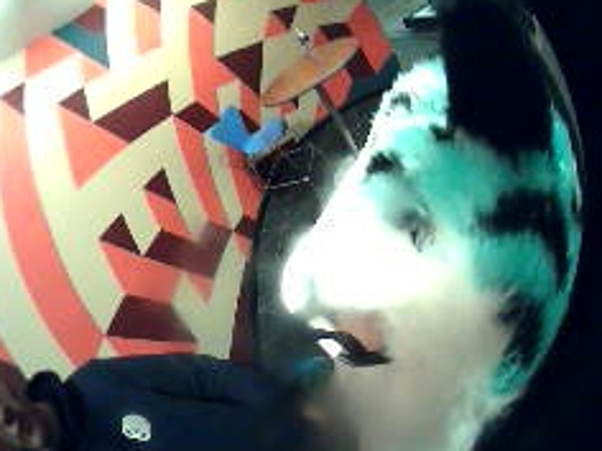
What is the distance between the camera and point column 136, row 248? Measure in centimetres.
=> Approximately 80.7 cm
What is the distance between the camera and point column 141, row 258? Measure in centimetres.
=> Approximately 82.8 cm
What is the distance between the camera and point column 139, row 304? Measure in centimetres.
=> Approximately 75.2 cm
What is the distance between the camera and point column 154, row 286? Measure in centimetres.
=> Approximately 86.9 cm
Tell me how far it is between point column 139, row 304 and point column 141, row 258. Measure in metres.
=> Approximately 0.250 m
